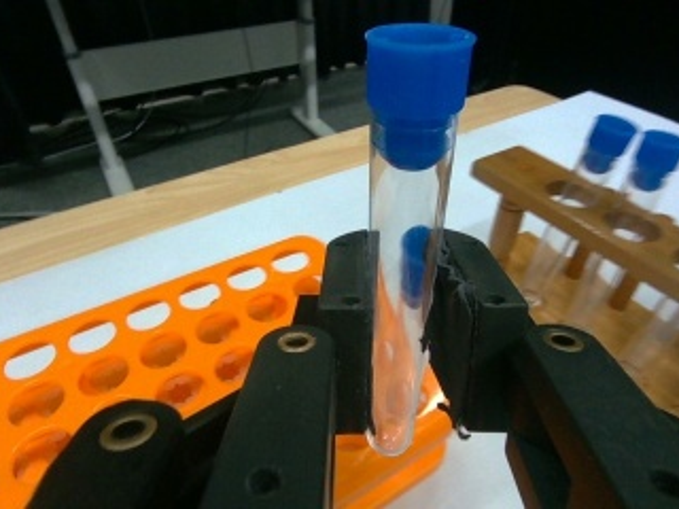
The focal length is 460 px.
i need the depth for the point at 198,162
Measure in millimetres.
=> Approximately 1665 millimetres
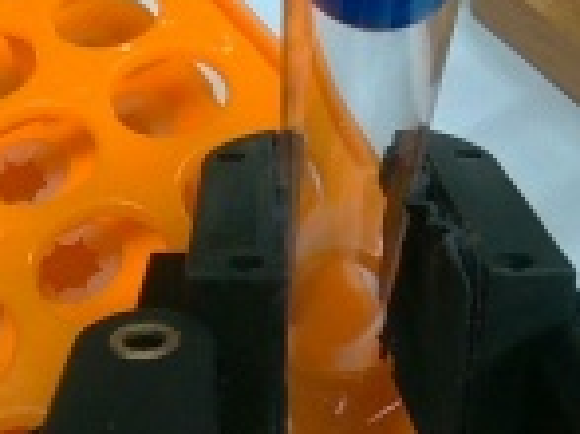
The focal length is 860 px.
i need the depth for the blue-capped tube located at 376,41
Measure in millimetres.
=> Approximately 58 millimetres
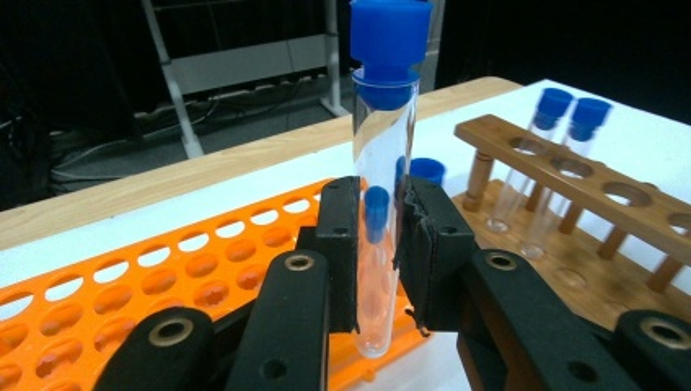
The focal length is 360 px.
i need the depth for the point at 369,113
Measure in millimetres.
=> Approximately 67 millimetres
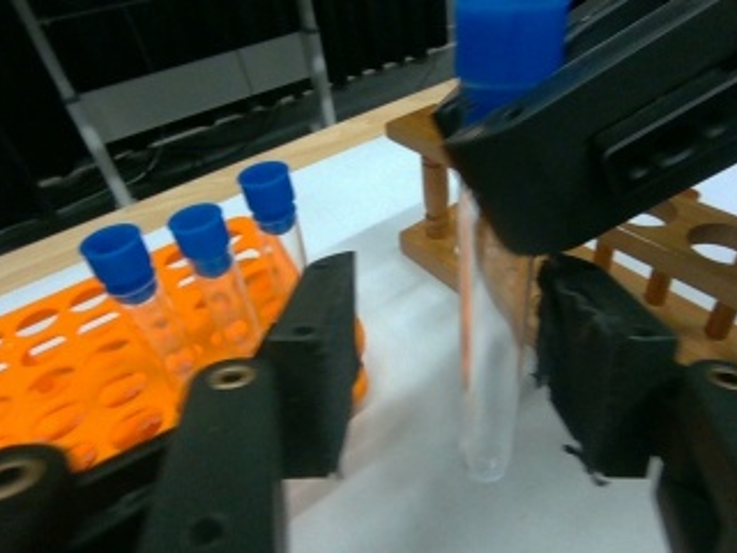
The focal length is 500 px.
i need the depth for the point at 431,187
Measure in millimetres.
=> Approximately 273 millimetres
